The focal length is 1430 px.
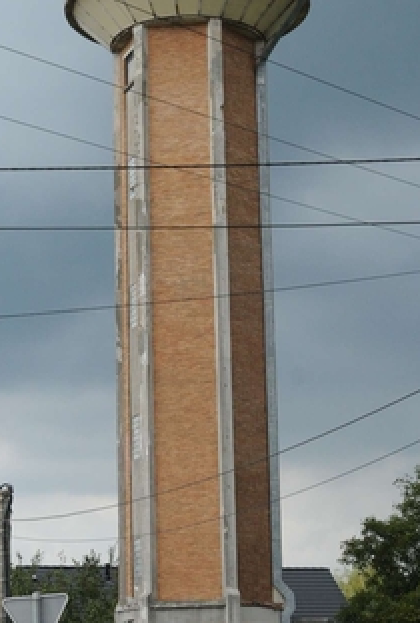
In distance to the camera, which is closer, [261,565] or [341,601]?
[261,565]

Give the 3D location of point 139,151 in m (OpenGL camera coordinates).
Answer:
(-1.90, 4.27, -38.17)

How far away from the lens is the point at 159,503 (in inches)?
1434

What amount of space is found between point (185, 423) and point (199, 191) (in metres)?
6.15

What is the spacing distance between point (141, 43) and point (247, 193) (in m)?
4.98

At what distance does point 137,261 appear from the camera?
37.8 meters

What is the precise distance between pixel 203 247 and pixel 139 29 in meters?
6.36

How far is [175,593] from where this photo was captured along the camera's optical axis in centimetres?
3592

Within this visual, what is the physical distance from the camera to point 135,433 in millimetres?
37404

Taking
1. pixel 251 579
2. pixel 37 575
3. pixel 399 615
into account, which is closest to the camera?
pixel 251 579

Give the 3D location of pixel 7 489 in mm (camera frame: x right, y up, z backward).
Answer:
(-4075, -3574, -28603)

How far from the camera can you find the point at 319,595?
55.5 metres

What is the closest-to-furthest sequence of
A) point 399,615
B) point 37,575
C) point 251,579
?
1. point 251,579
2. point 399,615
3. point 37,575

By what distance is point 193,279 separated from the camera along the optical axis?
37326 millimetres

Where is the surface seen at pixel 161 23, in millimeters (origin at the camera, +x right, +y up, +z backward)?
(-1328, 7794, -38777)

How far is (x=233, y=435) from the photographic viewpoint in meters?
36.4

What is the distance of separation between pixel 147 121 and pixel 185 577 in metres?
12.1

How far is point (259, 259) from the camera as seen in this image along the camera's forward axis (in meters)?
38.7

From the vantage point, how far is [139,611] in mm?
35695

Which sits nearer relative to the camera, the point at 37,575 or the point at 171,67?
the point at 171,67

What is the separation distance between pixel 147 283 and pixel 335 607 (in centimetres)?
2201

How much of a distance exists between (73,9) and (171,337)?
9.85m

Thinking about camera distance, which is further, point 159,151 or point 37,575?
point 37,575
